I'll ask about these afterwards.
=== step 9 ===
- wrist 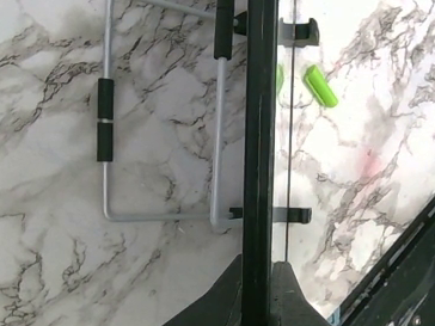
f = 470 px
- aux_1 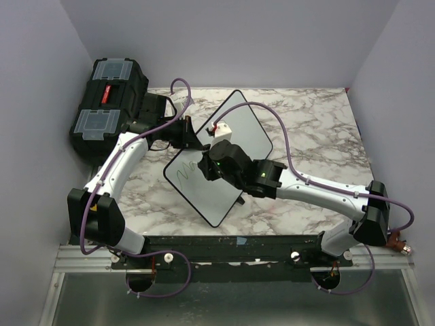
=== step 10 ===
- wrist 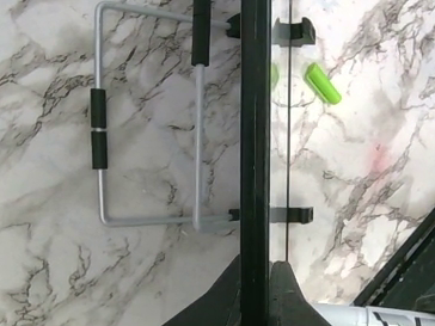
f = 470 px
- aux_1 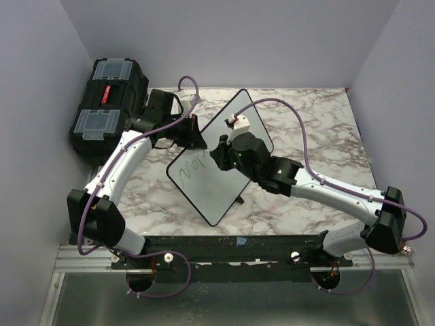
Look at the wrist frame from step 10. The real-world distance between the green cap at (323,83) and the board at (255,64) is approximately 33.6 cm.
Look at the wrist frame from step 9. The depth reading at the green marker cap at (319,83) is 41.5 cm.
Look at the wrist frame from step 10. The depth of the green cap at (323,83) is 41.3 cm.
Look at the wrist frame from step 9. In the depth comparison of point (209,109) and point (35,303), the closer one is point (35,303).
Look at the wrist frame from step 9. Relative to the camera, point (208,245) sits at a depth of 37.1 cm.
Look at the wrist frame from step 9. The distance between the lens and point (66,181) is 31.8 cm.
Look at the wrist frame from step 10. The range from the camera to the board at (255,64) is 9.2 cm.
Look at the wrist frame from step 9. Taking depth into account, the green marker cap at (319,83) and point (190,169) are 14.3 cm apart.
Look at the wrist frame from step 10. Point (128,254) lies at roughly 34.9 cm from the camera.
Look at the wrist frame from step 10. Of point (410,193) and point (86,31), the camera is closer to point (86,31).
